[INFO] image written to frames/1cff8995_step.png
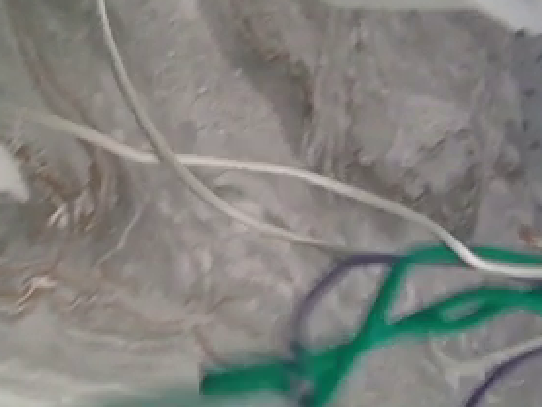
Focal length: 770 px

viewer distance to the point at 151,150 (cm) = 28.5
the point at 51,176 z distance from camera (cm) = 24.3
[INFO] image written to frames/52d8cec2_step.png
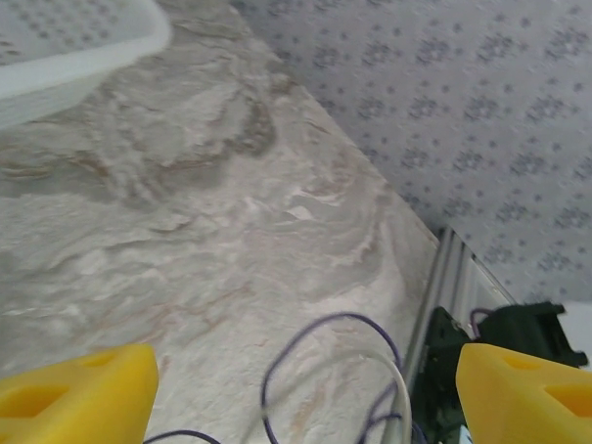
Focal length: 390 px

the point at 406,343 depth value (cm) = 45.0
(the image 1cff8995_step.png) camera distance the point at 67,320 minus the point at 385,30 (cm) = -24.4
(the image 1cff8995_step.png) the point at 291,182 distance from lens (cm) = 37.0
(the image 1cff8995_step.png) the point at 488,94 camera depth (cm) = 64.9
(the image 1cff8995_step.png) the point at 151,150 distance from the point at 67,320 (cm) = 7.5
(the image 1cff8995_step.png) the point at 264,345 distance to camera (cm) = 33.4
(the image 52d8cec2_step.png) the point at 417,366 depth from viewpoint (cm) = 43.4
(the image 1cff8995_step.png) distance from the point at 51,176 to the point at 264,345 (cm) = 13.3
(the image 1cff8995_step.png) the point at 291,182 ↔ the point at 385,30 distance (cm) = 16.4
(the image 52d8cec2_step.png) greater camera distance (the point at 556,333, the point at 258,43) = point at 258,43
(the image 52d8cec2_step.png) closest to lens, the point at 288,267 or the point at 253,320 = point at 253,320
